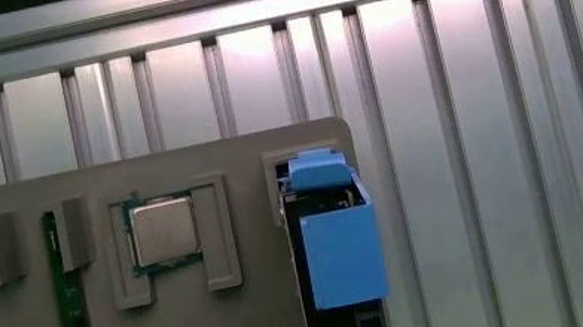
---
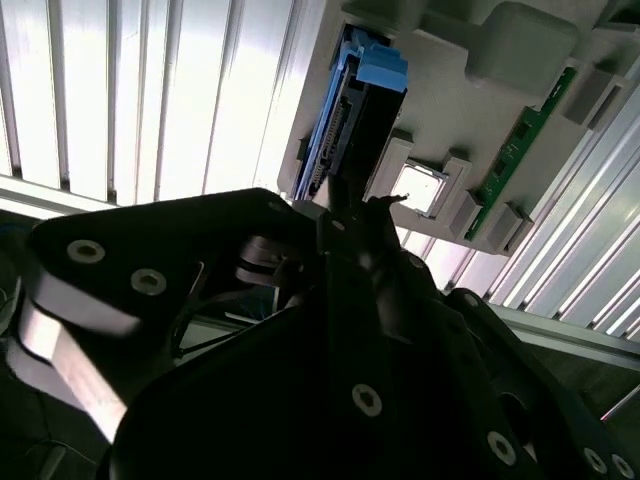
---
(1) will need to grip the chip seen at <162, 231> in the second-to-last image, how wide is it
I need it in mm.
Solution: Around 32 mm, I'd say.
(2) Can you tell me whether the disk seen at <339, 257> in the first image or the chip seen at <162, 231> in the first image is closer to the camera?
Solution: Should be the disk.
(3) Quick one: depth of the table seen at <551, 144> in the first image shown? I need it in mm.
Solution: The camera is 324 mm from the table seen at <551, 144> in the first image shown.
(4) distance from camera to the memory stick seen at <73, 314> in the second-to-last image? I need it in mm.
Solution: 291 mm.
